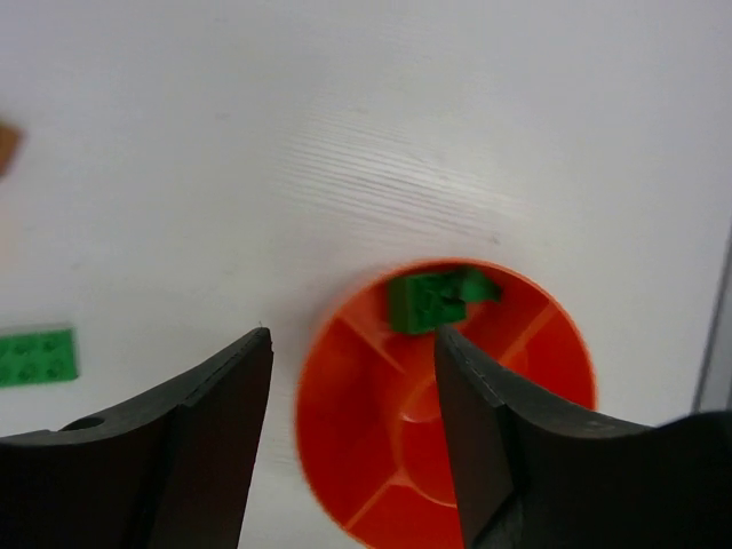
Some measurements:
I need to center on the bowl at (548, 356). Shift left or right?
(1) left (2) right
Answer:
(2)
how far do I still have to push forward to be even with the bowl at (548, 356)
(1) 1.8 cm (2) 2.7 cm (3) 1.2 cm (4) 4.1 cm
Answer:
(4)
